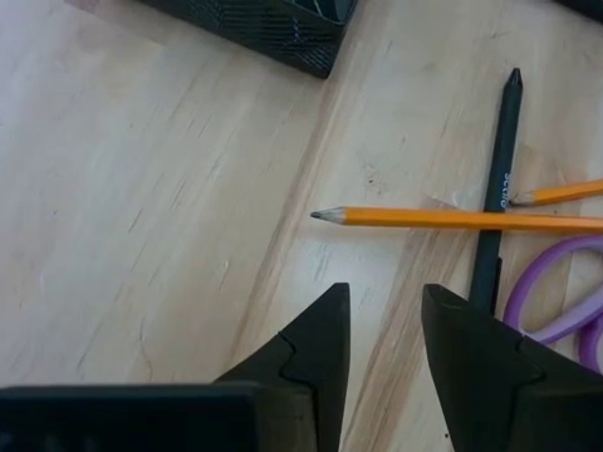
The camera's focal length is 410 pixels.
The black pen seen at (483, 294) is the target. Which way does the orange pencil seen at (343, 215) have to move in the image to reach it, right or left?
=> right
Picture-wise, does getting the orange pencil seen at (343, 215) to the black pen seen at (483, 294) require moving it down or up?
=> down
